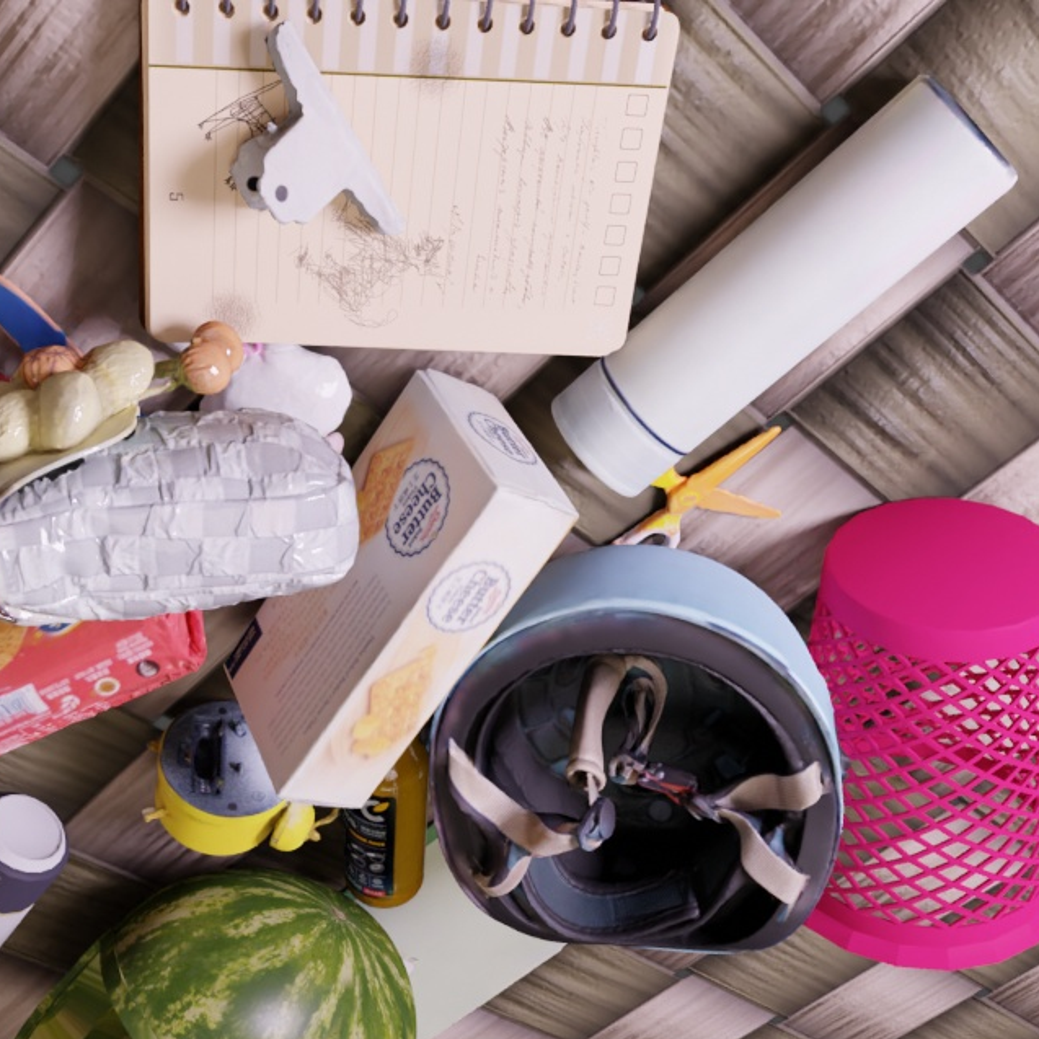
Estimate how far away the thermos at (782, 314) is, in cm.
71.1
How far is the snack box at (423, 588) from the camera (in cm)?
76.1
